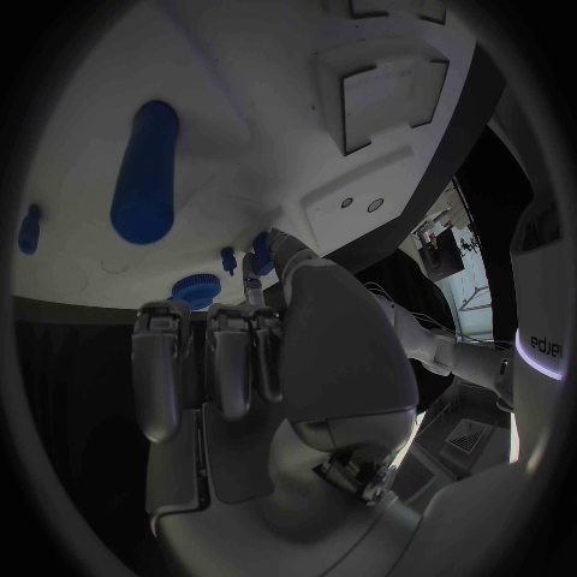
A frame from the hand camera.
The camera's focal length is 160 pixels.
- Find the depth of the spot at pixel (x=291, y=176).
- 10.4 cm or so.
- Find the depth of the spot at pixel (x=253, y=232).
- 14.4 cm or so.
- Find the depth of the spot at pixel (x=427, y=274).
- 125.5 cm or so.
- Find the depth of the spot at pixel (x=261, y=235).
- 14.8 cm or so.
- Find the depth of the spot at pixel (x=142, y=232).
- 3.0 cm or so.
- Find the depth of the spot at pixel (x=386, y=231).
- 29.1 cm or so.
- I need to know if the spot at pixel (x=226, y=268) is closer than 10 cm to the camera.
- no
